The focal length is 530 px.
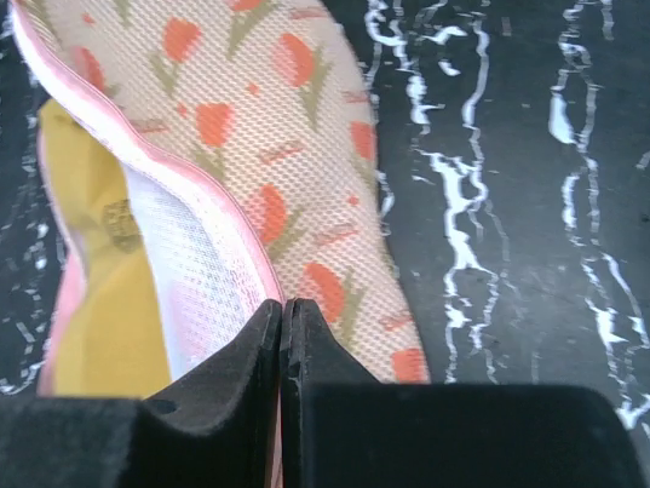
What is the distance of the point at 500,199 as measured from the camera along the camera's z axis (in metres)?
0.260

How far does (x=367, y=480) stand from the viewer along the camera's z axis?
33 mm

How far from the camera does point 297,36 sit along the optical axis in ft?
0.847

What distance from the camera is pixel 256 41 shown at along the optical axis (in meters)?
0.250

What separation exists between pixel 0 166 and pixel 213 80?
0.214 metres

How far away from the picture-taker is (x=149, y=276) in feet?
0.825

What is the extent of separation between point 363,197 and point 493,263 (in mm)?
70

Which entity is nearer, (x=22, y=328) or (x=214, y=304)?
(x=214, y=304)

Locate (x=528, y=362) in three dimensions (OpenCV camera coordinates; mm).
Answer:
(93, 54, 241)

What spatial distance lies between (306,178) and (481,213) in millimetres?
89

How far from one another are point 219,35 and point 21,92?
0.208 m

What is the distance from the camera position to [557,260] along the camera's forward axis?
246mm

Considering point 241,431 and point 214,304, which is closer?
point 241,431

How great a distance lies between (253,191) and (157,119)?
0.055m

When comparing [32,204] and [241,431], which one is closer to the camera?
[241,431]

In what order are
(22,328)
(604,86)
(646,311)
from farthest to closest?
(22,328) > (604,86) > (646,311)

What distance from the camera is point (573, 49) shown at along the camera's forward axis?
0.870ft

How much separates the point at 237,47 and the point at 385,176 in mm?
98

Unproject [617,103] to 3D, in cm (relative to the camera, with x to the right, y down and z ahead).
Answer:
(14.0, -6.7, 25.3)

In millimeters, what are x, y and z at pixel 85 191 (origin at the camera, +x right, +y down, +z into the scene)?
(-121, -26, 262)

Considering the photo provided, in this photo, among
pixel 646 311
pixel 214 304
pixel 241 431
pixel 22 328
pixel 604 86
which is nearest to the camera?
pixel 241 431

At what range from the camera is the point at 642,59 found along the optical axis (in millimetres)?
255

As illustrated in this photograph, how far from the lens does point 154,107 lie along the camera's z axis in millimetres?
236
